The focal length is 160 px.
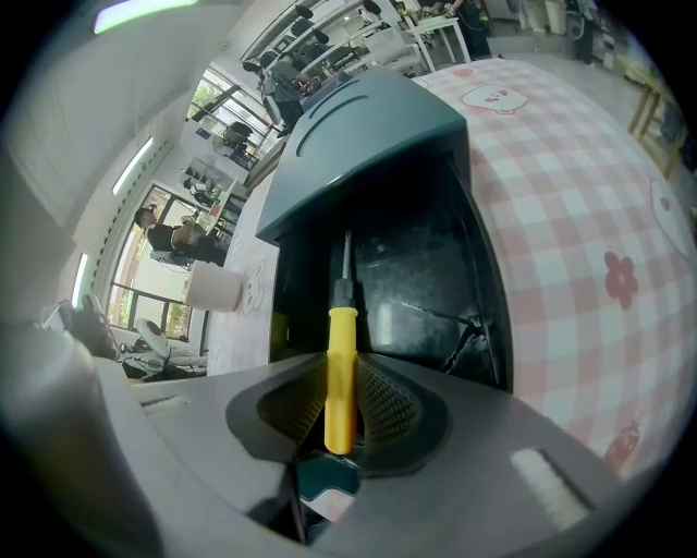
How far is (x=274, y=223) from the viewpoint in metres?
0.11

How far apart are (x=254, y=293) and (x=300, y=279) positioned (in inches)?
6.09

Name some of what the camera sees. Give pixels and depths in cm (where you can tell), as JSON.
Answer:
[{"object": "metal shaft", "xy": [346, 254]}, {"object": "screwdriver", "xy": [339, 365], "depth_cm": 10.0}, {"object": "lid", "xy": [359, 131], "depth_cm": 8.5}]

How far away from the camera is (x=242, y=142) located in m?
3.88

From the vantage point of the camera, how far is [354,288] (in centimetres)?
11.9

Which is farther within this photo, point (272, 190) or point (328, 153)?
point (272, 190)

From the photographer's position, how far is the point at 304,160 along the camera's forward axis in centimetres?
11.6

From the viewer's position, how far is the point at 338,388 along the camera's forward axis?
96 millimetres

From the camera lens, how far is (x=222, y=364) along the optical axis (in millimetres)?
273

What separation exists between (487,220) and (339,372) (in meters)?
0.14

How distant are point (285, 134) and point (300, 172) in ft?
12.09

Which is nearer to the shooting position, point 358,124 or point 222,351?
point 358,124

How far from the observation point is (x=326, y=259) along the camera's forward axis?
0.14 m

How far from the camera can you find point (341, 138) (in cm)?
9.5

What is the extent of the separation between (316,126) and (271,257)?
0.18 meters

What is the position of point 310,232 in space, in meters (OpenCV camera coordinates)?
(-0.028, -0.038, 0.137)

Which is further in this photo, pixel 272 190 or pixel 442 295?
pixel 272 190

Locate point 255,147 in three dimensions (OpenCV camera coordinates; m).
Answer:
(-3.080, -4.501, 4.478)
